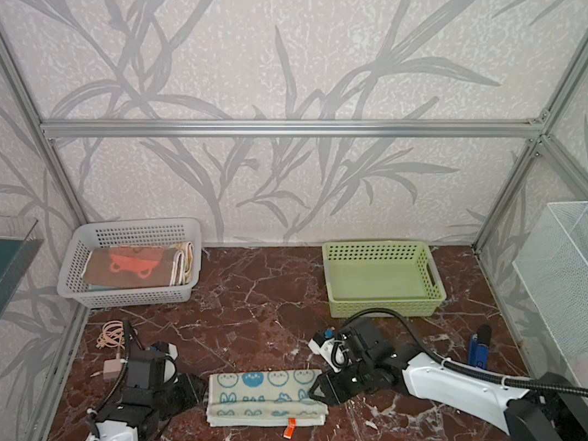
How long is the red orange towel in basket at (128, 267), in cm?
24.6
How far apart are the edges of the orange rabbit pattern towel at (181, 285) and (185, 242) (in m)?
0.123
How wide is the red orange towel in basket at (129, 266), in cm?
12.7
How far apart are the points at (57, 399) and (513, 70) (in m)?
1.277
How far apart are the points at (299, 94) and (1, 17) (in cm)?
62.1
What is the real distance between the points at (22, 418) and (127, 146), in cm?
69.8
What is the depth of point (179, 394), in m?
0.776
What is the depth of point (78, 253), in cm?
112.6
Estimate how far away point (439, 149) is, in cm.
105.2
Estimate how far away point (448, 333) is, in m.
1.056
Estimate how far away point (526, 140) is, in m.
1.010
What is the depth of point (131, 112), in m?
0.963
